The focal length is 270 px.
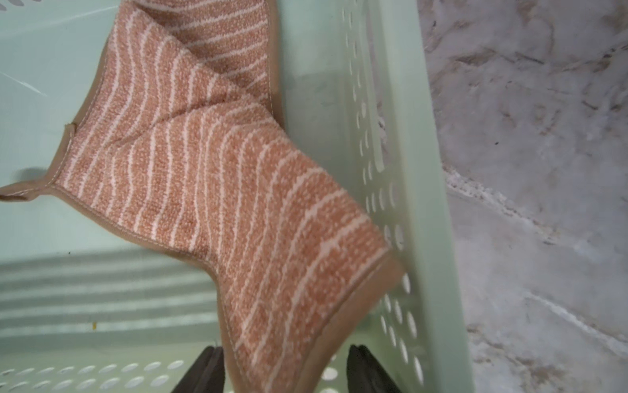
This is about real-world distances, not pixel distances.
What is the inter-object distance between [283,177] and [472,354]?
0.486 ft

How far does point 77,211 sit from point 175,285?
8.8cm

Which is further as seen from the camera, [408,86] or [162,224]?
[162,224]

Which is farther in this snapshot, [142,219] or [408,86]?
[142,219]

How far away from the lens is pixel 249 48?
17.3 centimetres

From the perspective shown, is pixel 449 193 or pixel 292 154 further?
pixel 449 193

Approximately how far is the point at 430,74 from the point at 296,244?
0.143 metres

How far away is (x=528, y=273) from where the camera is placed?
0.166 m

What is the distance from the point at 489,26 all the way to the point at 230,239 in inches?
7.78

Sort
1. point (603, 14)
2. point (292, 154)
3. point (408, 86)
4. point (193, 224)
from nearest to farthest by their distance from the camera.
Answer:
point (408, 86) → point (292, 154) → point (193, 224) → point (603, 14)

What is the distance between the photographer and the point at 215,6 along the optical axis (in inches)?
6.97

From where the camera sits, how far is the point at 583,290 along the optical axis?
0.539 ft

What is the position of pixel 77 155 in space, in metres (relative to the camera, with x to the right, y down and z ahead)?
(-0.164, -0.026, 0.169)

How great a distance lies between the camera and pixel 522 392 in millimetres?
160

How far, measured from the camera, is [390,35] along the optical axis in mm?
95

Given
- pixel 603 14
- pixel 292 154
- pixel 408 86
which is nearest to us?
pixel 408 86

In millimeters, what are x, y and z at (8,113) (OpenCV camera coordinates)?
(-231, -59, 180)

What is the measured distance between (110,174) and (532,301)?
26.6cm

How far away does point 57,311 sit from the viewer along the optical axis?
168 mm

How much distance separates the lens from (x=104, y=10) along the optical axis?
0.182 m

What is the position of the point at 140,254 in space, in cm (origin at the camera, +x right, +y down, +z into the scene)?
(-11.8, 3.7, 16.9)

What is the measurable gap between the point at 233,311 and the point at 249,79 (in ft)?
0.425

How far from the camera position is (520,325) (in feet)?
0.536
